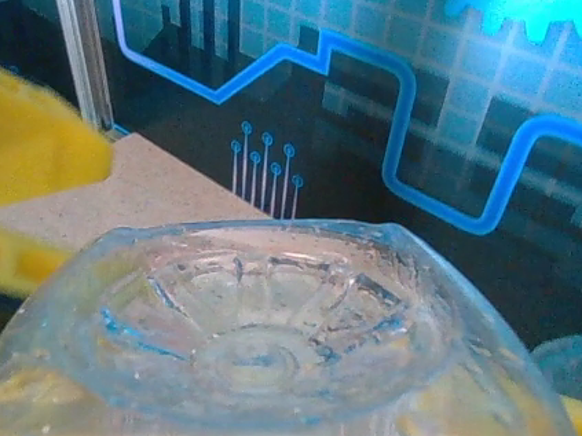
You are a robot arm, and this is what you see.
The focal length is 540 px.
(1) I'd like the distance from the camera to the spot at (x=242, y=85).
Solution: It's 675 mm away.
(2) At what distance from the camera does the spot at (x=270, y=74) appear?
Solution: 637 mm, roughly.
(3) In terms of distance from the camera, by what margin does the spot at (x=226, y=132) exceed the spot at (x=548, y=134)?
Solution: About 280 mm.
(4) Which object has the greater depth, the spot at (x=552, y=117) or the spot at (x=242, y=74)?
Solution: Probably the spot at (x=242, y=74).
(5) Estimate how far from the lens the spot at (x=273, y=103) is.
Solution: It's 658 mm away.
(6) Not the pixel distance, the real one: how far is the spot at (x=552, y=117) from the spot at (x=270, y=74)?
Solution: About 314 mm, straight-line.
